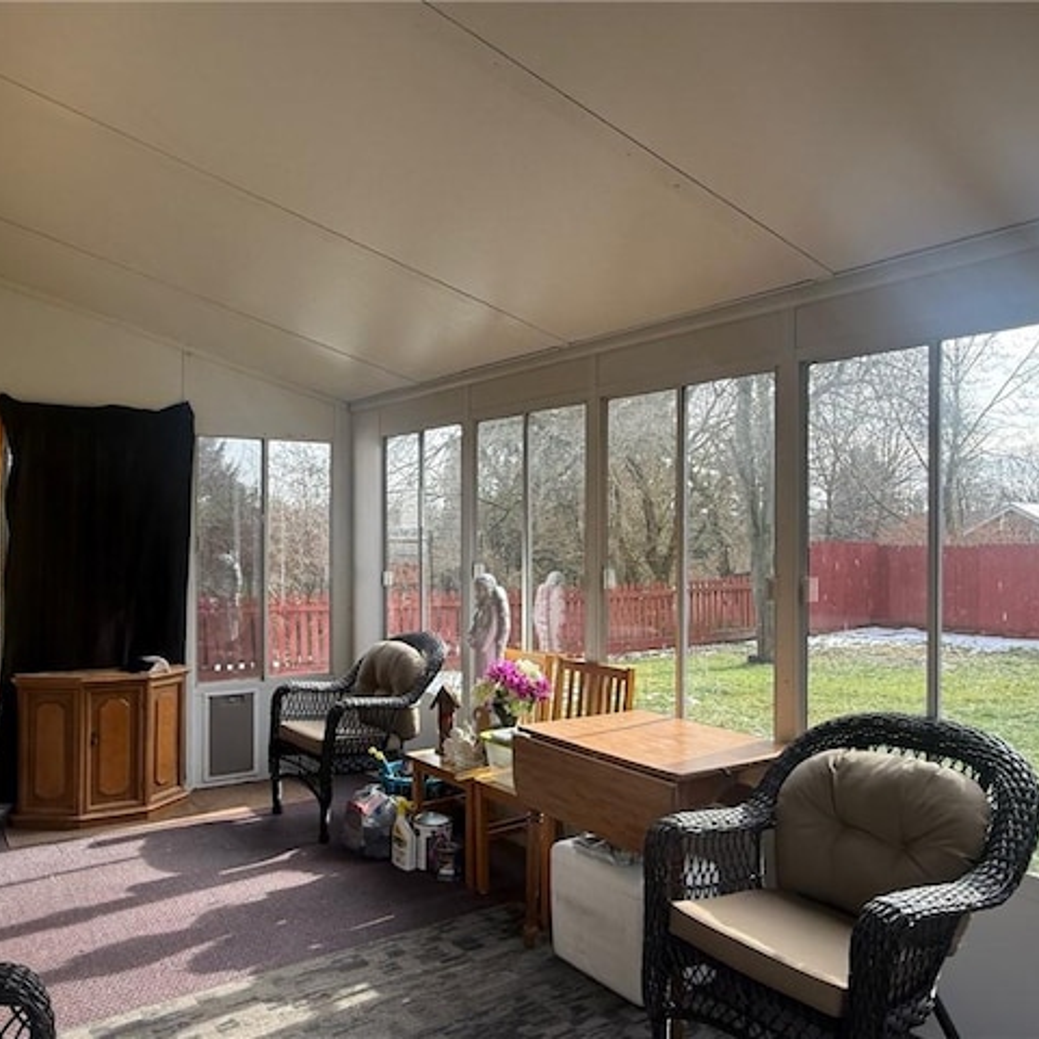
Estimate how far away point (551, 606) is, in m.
4.141
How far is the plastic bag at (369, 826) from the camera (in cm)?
387.5
